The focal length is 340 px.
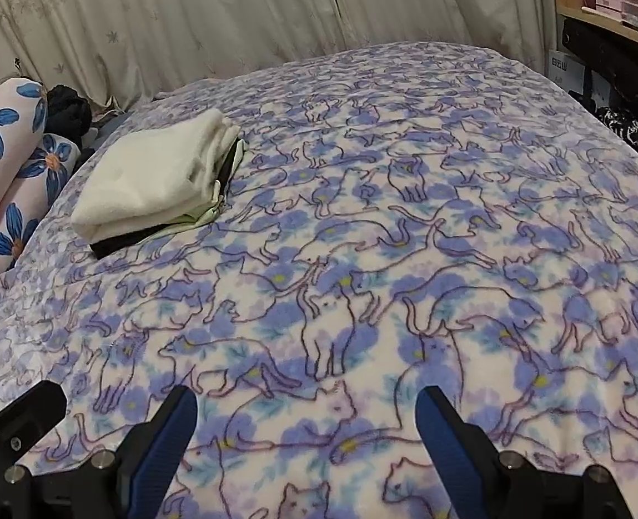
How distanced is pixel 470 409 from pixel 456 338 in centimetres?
7.0

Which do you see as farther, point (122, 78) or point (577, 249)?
point (122, 78)

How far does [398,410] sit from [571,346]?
6.92 inches

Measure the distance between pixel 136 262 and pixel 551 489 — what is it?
54.9cm

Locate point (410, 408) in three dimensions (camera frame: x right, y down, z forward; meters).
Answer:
(0.074, 0.117, 0.245)

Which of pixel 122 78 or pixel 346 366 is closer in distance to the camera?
pixel 346 366

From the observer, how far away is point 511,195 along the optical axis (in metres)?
0.42

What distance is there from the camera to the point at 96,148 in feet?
3.46

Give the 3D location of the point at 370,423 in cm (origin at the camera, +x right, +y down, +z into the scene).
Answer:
(4.1, 12.7, 24.1)

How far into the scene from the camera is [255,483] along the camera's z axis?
0.21 m

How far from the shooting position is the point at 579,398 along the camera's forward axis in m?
0.20

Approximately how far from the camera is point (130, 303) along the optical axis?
0.41m

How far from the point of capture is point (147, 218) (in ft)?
1.63

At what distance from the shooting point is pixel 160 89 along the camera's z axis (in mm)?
1327

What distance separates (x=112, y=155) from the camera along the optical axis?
1.876 ft

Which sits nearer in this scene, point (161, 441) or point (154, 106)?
point (161, 441)

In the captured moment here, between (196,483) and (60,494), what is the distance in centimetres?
20.4

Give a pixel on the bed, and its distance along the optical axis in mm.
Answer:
(416,260), 370 mm
